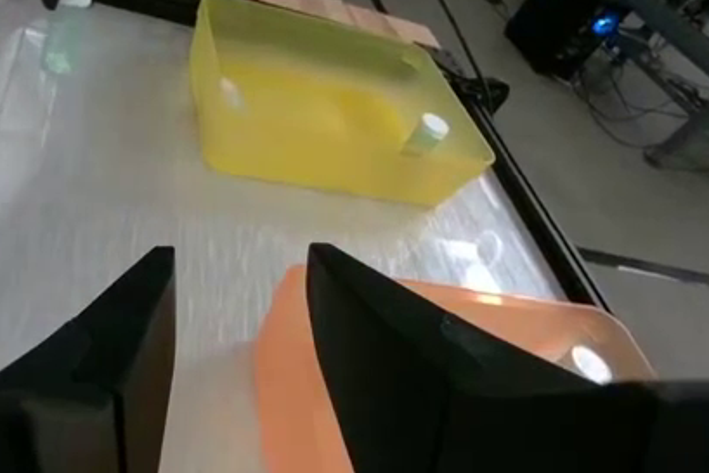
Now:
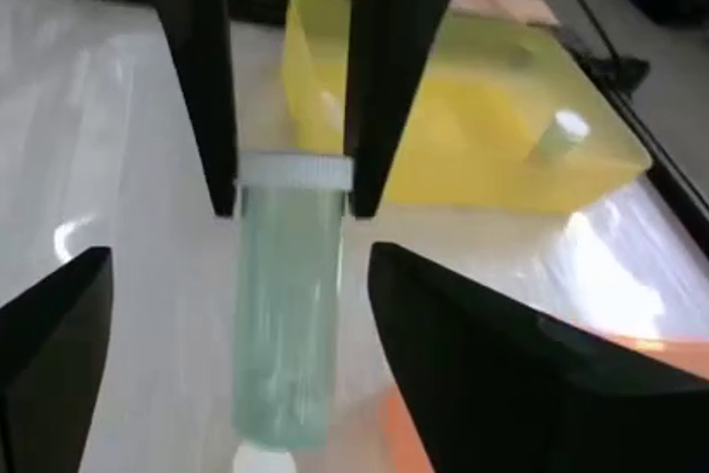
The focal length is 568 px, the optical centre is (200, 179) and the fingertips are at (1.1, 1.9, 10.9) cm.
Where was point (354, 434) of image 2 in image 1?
[226, 371]
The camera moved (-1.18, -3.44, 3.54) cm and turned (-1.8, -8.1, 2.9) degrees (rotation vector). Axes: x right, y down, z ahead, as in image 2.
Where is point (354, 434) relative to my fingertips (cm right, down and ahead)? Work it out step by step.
In image 1: (226, 371)
Lens distortion: small
With the camera's turn undone = (226, 371) rotated by (1.8, 8.1, -2.9) degrees = (316, 351)
Parallax in y = 351 - 434 = -83 px
Pixels from centre = 351 - 179 = 172 px
Depth = (focal length × move down - pixels from centre × move ahead) / parallax = (568 × (-3.44) - 172 × 3.54) / (-83) = (-1953.92 - 608.88) / (-83) = -2562.8 / (-83) = 30.9 cm
Right of the camera = (x - centre x) × depth / focal length = (354 - 200) × 30.9 / 568 = 8.4 cm
Down from the camera = (y - centre y) × depth / focal length = (434 - 179) × 30.9 / 568 = 13.9 cm
From the fingertips = (right, down, depth) - fingertips = (8.4, 13.9, 30.9) - (1.1, 1.9, 10.9) = (7.3, 12.0, 20.0) cm
If I closed now, would that point be between the fingertips? no
